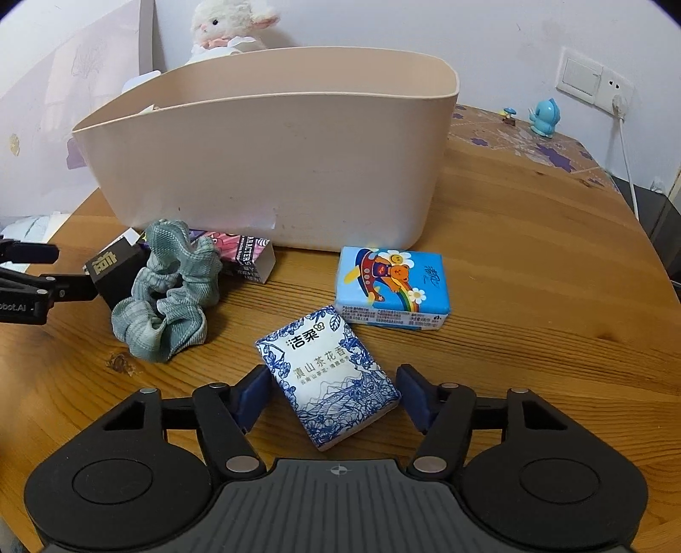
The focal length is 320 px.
**between the spot at (560, 342) and the spot at (479, 440) which is further from camera**
the spot at (560, 342)

**Straight-line distance, the spot at (532, 380) to the spot at (479, 440)? Round it.**
about 6cm

**From this vantage point, how far off is the spot at (461, 274)? Round it.**
about 22cm

**How far off is the spot at (190, 159) from whoever took this picture? Round it.**
about 16cm

**Depth to the spot at (94, 306), please. Round it.**
about 20cm

**I want to know how far the spot at (532, 380) is from the camera. Round it.**
about 16cm

